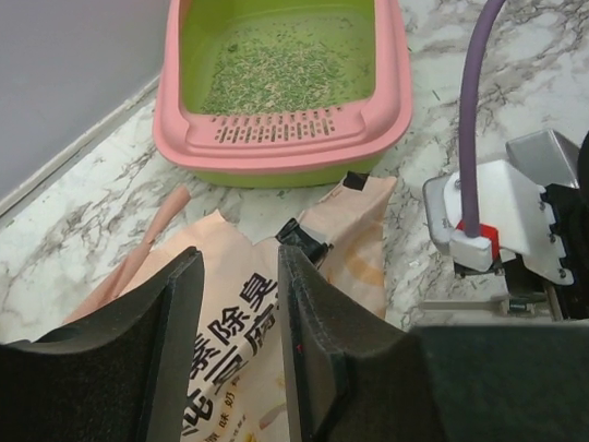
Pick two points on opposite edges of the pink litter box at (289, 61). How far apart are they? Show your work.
True span ≈ 26.5 cm
Opposite edges: (165, 61), (408, 61)
Span in pixels = 408 - 165 = 243 px
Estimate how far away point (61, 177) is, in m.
0.577
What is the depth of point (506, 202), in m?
0.214
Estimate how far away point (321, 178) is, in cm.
46.2
